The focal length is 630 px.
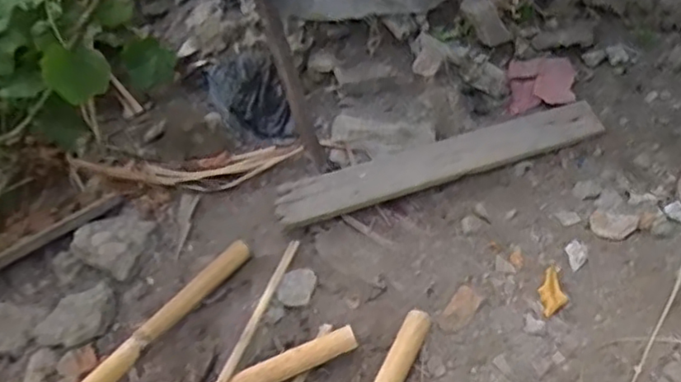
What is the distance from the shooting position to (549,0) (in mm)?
1245

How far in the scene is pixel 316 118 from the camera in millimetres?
1273

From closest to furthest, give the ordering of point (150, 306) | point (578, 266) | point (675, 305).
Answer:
point (675, 305) → point (578, 266) → point (150, 306)

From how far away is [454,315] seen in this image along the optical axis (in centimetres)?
91.5

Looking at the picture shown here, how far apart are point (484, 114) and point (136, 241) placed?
0.641m

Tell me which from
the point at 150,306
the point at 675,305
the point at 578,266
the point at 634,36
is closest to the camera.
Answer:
the point at 675,305

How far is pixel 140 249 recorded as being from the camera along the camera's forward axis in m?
1.109

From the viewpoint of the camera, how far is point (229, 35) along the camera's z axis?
1.407m

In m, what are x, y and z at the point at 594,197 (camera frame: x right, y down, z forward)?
(0.432, 0.010, 1.009)

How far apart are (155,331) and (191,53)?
2.007ft

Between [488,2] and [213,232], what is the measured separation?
0.663m

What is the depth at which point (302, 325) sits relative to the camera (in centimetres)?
98.1

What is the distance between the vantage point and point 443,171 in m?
1.094

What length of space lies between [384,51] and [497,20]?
0.236m

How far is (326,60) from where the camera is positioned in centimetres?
130.9

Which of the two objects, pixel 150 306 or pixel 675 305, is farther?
pixel 150 306

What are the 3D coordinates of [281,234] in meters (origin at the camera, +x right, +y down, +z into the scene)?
(-0.091, 0.073, 1.079)

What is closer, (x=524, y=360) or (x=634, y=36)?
(x=524, y=360)

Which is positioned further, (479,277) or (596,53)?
(596,53)

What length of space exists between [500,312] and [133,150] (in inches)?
30.63

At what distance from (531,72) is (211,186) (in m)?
0.647

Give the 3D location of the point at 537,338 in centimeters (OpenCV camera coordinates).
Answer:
(28.8, 21.8, 88.0)

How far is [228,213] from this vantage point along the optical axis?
1165 millimetres
